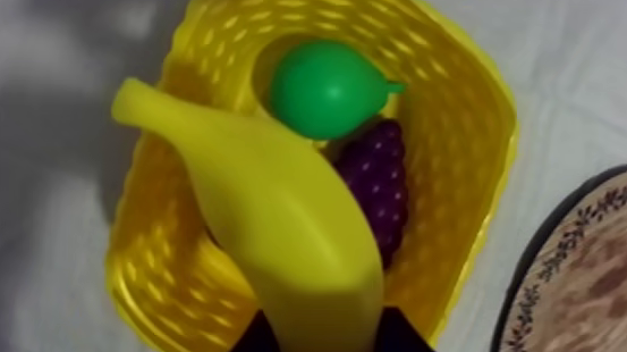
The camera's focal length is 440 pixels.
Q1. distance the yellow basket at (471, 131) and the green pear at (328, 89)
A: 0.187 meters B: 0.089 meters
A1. B

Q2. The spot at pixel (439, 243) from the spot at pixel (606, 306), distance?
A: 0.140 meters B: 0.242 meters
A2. B

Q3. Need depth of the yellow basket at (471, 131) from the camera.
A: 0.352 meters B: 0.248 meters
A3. B

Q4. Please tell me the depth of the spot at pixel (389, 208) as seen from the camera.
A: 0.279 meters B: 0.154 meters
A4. A

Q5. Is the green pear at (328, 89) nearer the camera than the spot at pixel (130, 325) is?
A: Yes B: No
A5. B

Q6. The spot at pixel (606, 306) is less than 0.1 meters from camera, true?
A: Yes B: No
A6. B

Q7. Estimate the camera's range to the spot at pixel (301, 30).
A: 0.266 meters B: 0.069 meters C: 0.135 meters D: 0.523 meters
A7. A

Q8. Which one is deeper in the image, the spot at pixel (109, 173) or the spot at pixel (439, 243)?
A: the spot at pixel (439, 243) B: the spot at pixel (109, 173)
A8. B

